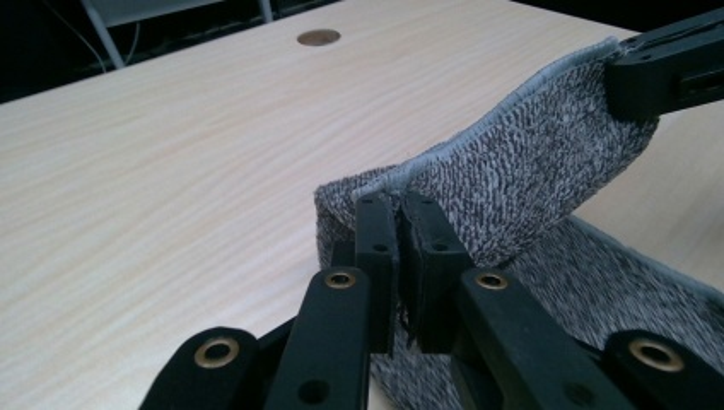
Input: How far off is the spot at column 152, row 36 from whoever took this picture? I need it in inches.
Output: 77.8in
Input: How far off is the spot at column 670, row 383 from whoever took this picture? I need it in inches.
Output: 1.9in
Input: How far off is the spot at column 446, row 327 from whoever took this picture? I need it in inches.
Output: 2.9in
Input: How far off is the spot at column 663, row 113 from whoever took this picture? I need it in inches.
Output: 5.2in
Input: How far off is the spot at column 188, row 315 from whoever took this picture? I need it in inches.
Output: 7.1in
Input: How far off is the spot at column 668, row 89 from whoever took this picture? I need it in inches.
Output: 5.0in
